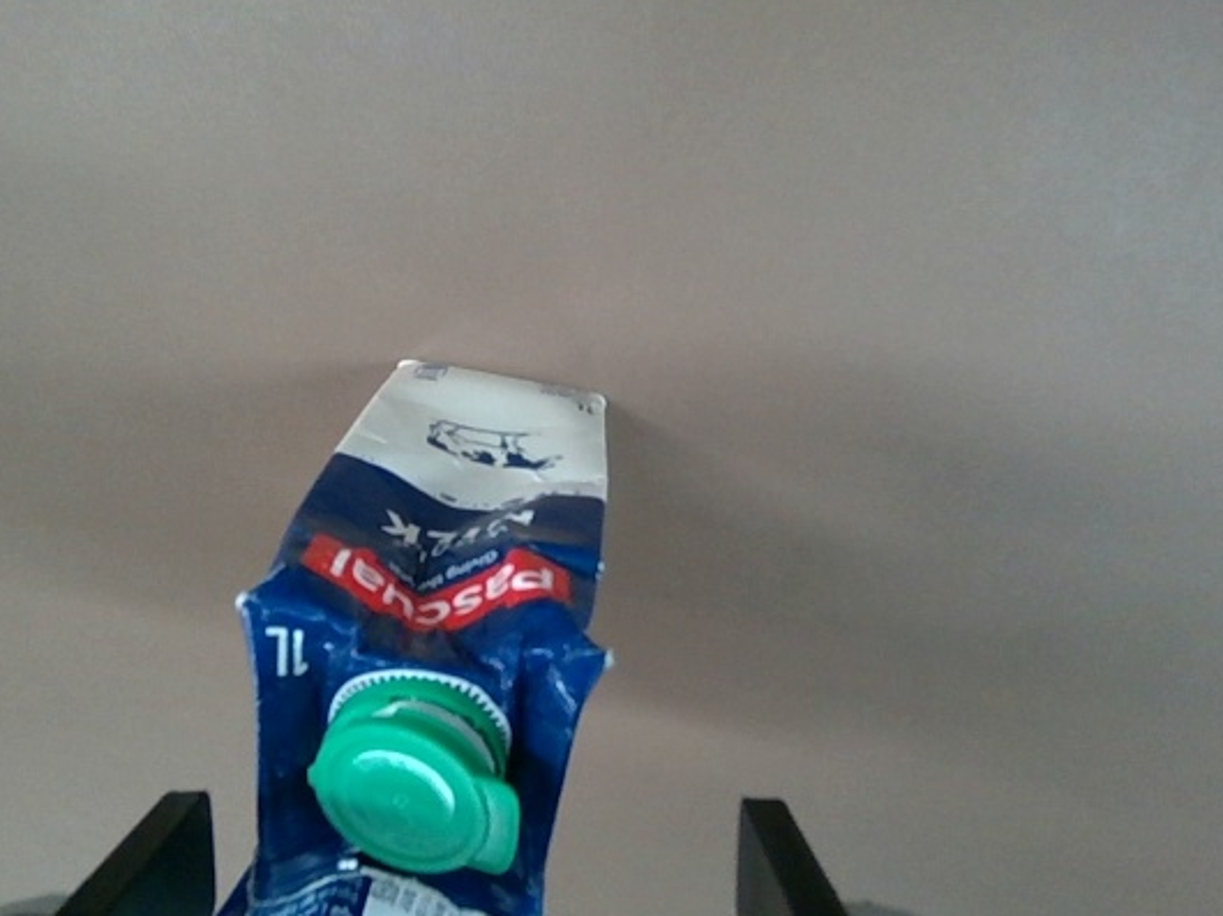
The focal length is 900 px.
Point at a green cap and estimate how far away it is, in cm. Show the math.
Pixel: (407, 781)
Edges: (414, 670), (414, 871)
Span in the image = 871 − 670 = 201 px
Actual span ≈ 3.4 cm
Distance from the camera = focal length × actual span ÷ span in the image = 900 × 3.4 ÷ 201 = 15.2 cm
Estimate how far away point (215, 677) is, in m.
0.363
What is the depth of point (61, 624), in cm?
35.8
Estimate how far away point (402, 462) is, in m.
0.221
